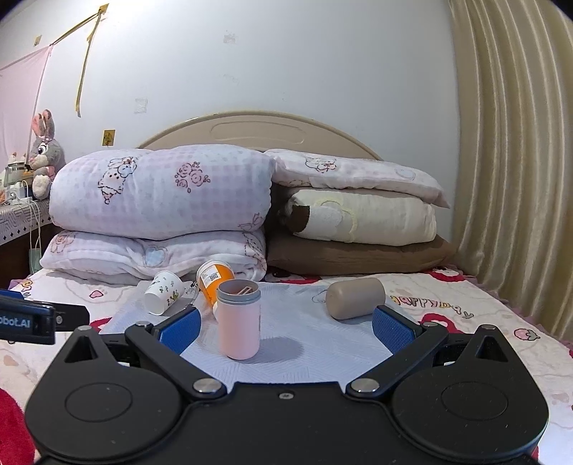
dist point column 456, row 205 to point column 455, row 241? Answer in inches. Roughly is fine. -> about 8 inches
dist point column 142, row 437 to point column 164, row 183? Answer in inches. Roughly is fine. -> about 24 inches
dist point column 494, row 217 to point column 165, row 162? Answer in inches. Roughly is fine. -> about 52 inches
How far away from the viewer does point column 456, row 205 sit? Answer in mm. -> about 1222 millimeters
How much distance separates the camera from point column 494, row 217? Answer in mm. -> about 952 millimeters
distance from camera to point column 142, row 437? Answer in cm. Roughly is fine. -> about 4 centimeters
